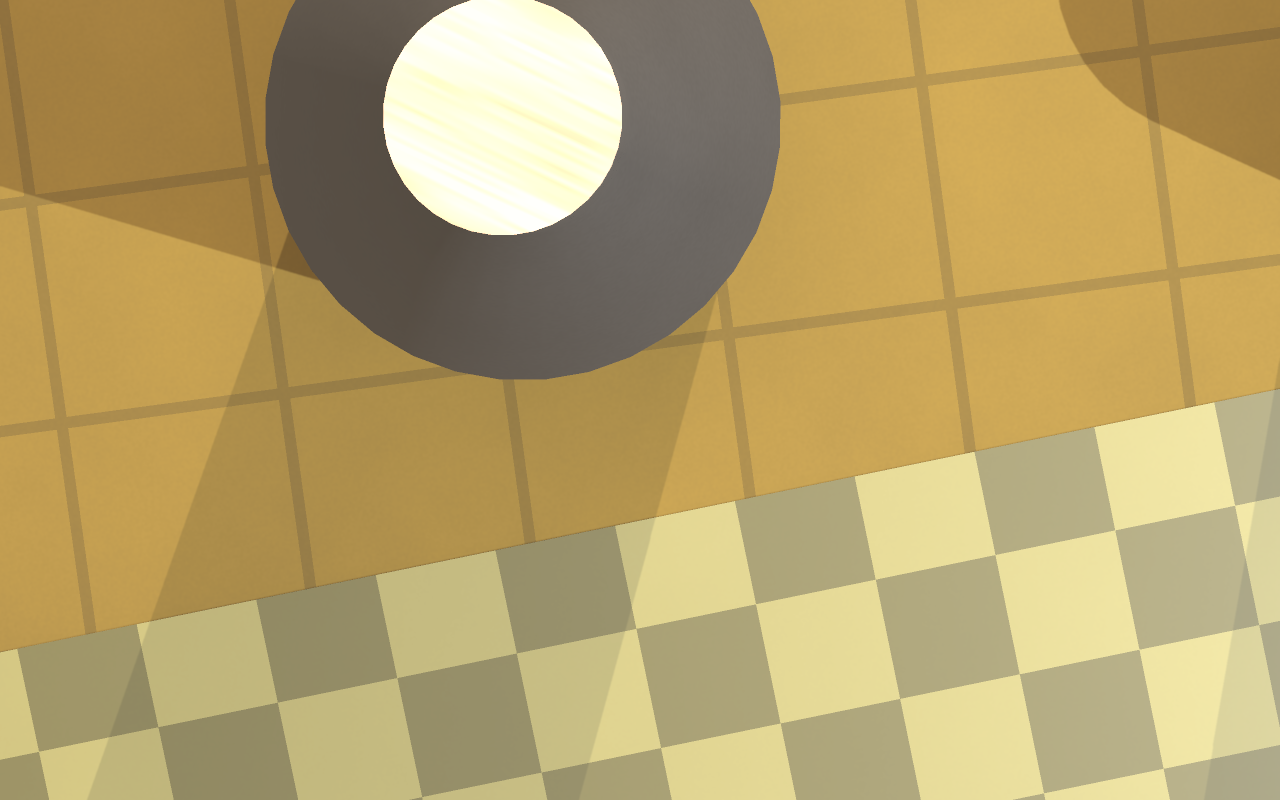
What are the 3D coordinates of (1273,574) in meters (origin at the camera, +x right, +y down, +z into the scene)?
(0.116, 0.032, 0.972)

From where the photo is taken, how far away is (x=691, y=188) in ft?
2.482

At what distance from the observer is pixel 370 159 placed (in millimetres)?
744

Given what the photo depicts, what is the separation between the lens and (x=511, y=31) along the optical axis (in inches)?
26.28

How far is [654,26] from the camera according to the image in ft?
2.456

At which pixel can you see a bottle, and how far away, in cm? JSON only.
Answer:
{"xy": [519, 162], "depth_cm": 66.8}

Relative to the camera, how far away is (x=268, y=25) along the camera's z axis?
968mm

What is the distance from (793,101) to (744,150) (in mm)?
199

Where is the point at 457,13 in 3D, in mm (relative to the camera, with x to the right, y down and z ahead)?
(-23, -48, 667)

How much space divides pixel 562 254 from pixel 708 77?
0.122 ft

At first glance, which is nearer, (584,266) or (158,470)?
(584,266)

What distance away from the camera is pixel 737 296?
97.0 centimetres

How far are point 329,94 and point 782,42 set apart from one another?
22.2cm

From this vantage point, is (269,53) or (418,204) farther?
(269,53)

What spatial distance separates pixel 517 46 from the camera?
2.190 ft

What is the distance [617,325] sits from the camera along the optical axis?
77.2 cm

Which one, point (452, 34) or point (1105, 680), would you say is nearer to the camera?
point (452, 34)
